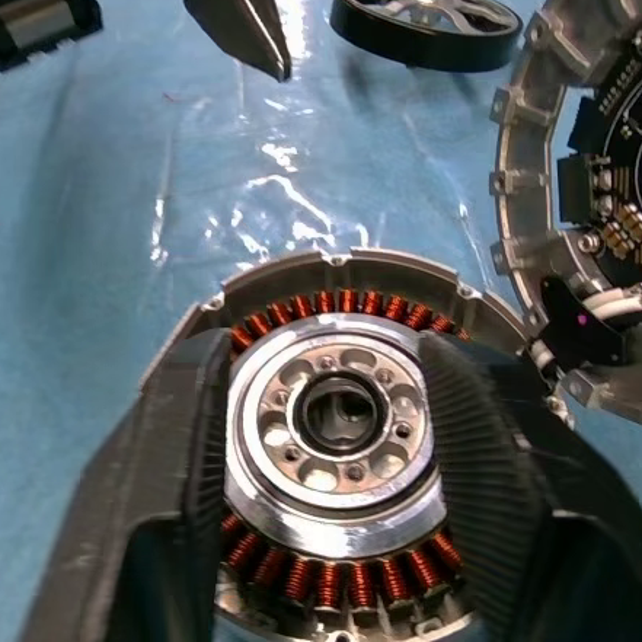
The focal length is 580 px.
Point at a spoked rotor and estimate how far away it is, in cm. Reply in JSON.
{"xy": [422, 25], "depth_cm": 24.0}
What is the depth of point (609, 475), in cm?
6.2
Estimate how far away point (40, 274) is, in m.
0.217
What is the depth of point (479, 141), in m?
0.228
